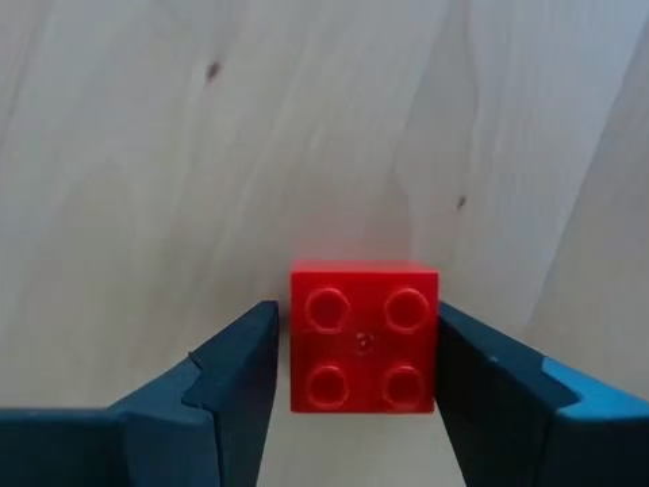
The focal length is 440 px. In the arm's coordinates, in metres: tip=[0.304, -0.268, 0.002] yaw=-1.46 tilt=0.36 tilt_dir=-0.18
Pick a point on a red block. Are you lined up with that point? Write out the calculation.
Red block: at (364, 305)
Where the gripper would land: (344, 324)
Offset right in the image ~ 0.002 m
Offset up in the image ~ 0.007 m
Image right, in the arm's axes = (cos(yaw), sin(yaw)) = (cos(-1.46), sin(-1.46)) = (0.111, -0.994)
Image up, in the arm's axes = (-sin(yaw), cos(yaw)) = (0.994, 0.111)
Move = offset right * image right + offset up * image up = 0.002 * (0.111, -0.994) + 0.007 * (0.994, 0.111) = (0.007, -0.001) m
New position = tip + move = (0.304, -0.268) + (0.007, -0.001) = (0.311, -0.269) m
Distance to move = sqrt(0.007**2 + (-0.001)**2) = 0.007 m
Lined up (within 0.02 m)? 0.007 < 0.02, so yes
